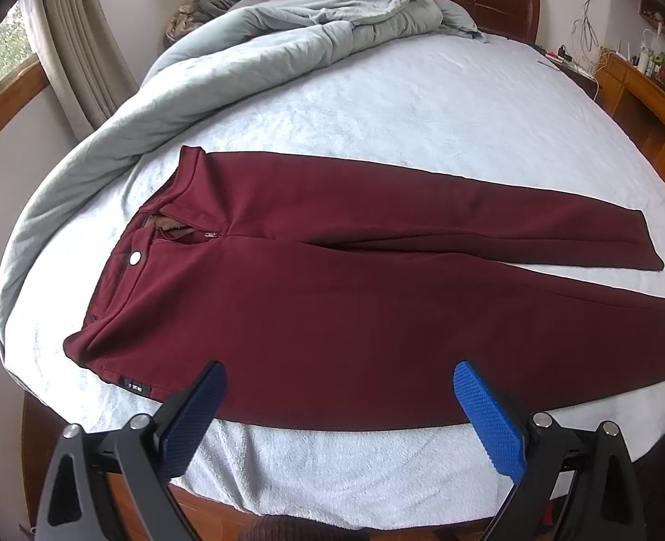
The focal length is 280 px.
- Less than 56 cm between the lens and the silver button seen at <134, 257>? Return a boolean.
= true
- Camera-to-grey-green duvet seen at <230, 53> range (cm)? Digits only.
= 60.1
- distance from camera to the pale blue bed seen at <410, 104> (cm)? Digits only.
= 54.0
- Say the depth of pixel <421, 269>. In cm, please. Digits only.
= 30.0
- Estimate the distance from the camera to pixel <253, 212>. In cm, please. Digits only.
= 35.1
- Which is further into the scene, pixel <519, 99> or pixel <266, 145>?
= pixel <519, 99>
